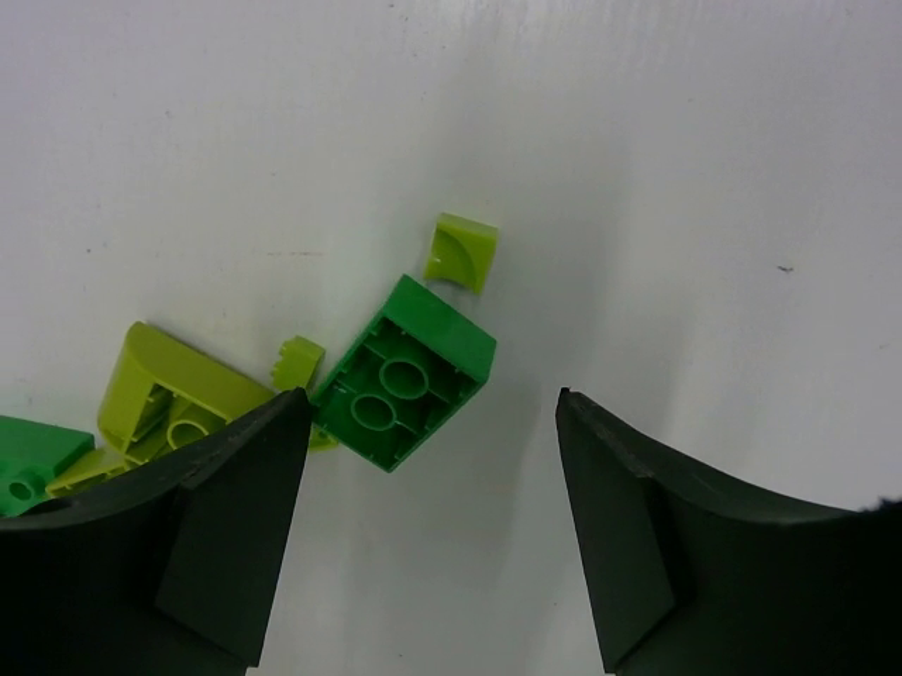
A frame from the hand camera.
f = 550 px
Check whether the narrow dark green lego at <35, 449> lies right of the TCP. Answer yes or no.
Answer:
No.
What is the depth value of the narrow dark green lego at <35, 449>, in m? Number only.
Answer:
0.18
